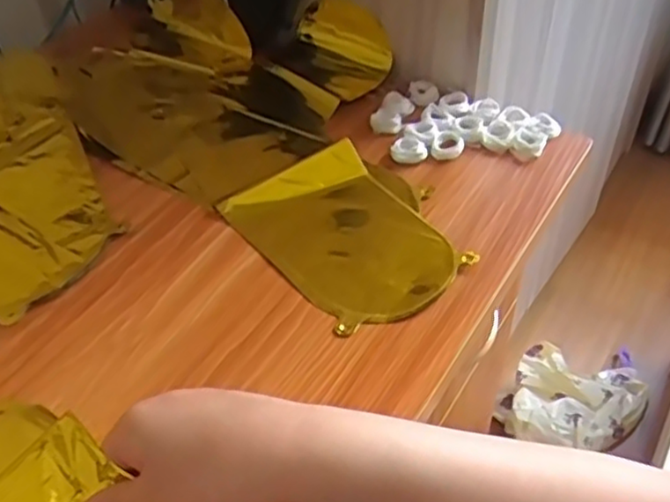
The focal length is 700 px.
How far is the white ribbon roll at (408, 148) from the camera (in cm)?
59.9
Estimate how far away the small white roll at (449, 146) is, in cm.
60.8
